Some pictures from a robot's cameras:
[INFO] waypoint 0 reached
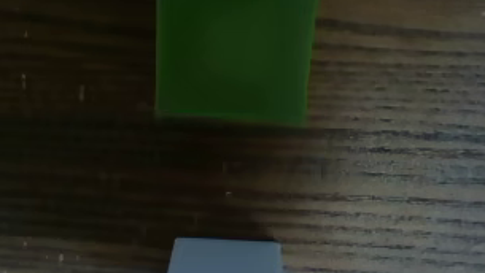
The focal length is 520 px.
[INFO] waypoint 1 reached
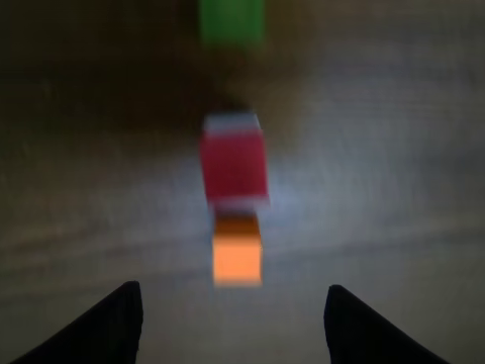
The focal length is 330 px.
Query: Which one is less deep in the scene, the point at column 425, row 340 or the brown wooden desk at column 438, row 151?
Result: The brown wooden desk at column 438, row 151 is closer to the camera.
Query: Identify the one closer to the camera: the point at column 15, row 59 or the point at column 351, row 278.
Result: It's the point at column 15, row 59.
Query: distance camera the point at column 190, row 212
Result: Roughly 18.4 centimetres.
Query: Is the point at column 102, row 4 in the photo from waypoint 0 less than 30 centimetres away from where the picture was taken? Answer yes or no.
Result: yes
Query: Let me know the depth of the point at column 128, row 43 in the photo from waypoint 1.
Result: 15.3 centimetres, roughly.
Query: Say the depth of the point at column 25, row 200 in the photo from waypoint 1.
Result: 17.9 centimetres.
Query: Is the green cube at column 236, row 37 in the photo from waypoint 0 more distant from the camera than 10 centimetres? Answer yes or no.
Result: no
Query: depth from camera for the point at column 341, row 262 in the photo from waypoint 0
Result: About 12.7 centimetres from the camera.
